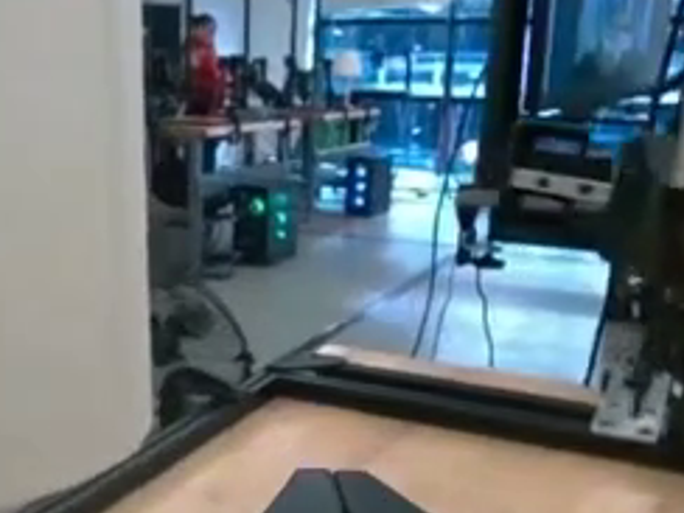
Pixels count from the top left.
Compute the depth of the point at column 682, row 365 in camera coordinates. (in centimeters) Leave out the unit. 74
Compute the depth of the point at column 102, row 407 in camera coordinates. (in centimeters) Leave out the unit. 27
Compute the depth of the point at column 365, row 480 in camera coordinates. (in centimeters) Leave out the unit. 10
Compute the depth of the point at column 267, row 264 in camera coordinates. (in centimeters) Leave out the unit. 502
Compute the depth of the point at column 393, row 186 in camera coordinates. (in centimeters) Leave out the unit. 552
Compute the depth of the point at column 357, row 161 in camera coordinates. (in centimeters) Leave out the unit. 559
